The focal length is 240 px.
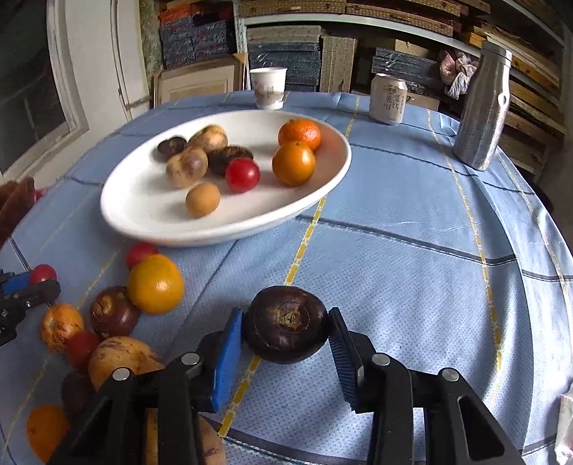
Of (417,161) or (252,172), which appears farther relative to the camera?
(417,161)

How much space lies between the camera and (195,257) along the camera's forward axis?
0.171 metres

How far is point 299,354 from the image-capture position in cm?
9.9

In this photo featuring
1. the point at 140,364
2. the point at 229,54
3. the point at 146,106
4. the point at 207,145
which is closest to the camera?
the point at 140,364

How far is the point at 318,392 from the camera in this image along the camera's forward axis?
10.5 cm

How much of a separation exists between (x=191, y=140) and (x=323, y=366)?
0.249m

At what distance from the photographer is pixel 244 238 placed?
181 mm

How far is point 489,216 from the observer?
0.194 metres

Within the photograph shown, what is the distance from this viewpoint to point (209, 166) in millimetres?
231

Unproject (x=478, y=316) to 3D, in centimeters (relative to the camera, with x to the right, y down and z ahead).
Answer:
(13.8, 5.6, 12.4)

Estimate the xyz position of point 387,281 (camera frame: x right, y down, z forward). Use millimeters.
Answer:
(69, 32, 152)

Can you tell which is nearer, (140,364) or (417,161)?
(140,364)

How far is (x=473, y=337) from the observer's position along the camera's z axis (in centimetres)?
11.4

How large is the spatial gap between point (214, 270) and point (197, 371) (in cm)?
10.0

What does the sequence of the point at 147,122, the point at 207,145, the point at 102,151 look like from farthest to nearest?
the point at 147,122, the point at 102,151, the point at 207,145

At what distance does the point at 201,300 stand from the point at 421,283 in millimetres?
151

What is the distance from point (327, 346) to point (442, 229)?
0.495 ft

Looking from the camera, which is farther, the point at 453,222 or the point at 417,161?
the point at 417,161

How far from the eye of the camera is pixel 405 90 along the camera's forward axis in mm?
328

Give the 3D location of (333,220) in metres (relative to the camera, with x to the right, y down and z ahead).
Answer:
(0.039, -0.010, 0.195)

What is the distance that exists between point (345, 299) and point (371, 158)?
0.655ft

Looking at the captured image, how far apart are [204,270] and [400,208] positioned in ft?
0.579

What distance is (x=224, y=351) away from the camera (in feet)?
0.254
